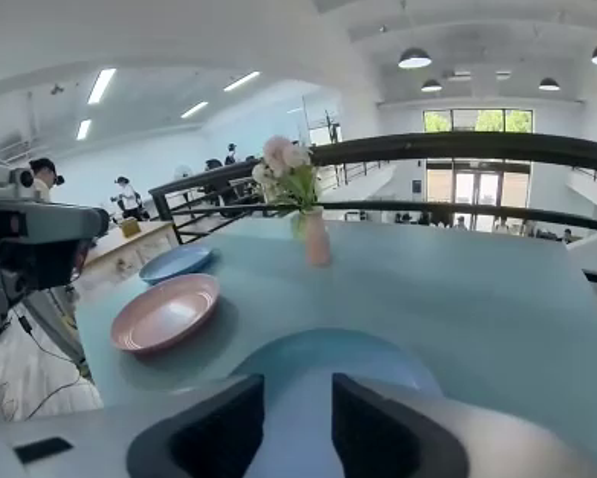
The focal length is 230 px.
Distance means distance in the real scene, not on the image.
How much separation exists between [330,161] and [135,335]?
80.6 centimetres

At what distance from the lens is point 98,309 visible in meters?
0.536

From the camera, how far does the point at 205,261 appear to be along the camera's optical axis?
65.8 cm

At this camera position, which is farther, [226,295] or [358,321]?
[226,295]

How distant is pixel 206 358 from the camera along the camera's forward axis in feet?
1.060

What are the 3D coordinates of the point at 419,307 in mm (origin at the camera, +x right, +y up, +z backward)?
(199, -110, -341)

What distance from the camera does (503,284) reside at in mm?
335

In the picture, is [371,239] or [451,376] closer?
[451,376]

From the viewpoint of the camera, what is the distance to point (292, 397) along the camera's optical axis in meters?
0.240

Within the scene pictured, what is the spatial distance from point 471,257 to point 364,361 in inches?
14.31

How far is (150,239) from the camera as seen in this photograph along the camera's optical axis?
142.0 centimetres

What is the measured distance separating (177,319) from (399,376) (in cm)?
42.3

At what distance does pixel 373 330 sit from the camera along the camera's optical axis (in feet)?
1.044

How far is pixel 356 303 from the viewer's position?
38.5cm

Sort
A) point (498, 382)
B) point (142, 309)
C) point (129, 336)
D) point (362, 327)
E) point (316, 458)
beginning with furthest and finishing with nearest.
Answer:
point (142, 309) → point (129, 336) → point (362, 327) → point (498, 382) → point (316, 458)

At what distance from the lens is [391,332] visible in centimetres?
30.7

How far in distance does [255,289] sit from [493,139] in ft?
2.501

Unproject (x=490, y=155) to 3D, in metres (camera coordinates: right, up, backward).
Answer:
(0.557, 0.259, -0.546)

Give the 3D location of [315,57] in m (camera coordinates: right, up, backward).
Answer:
(0.295, 3.252, -3.598)

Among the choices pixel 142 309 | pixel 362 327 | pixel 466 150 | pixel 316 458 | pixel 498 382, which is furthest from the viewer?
pixel 466 150

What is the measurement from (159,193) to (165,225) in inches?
14.79

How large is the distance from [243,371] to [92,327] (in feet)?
1.661

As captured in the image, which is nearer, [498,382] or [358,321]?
[498,382]
